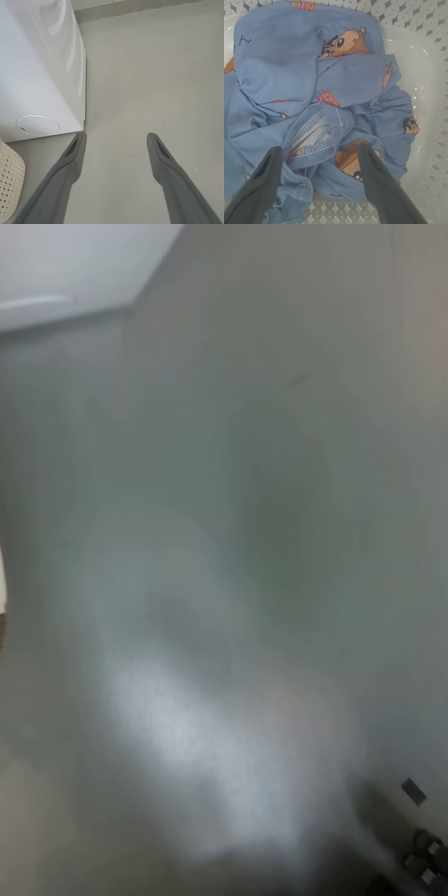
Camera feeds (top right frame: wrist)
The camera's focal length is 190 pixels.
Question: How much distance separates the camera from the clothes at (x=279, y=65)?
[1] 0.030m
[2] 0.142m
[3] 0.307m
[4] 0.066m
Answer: 2

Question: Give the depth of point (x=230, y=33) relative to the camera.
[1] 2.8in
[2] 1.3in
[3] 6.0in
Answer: 3

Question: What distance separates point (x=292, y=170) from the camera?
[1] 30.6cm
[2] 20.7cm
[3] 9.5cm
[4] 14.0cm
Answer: 4

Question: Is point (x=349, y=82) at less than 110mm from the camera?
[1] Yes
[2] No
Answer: 2

